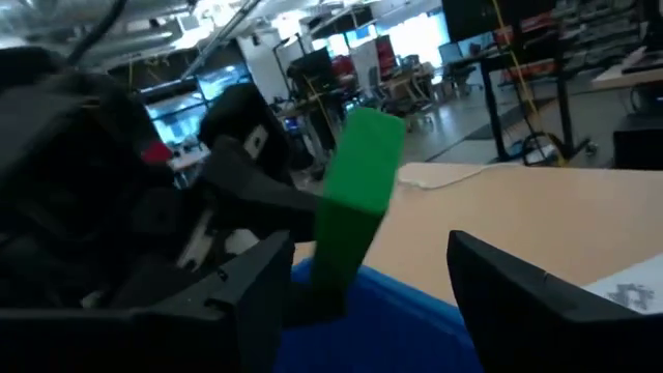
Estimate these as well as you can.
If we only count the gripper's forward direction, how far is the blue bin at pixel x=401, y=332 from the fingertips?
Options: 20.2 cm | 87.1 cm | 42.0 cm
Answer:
20.2 cm
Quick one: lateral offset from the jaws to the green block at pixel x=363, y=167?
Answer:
left: 0.4 cm
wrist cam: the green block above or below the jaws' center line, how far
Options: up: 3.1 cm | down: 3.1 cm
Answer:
up: 3.1 cm
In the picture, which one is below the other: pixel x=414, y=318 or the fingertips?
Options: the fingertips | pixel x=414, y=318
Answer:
pixel x=414, y=318
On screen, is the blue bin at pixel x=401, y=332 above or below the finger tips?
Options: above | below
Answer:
below
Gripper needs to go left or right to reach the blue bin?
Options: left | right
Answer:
right
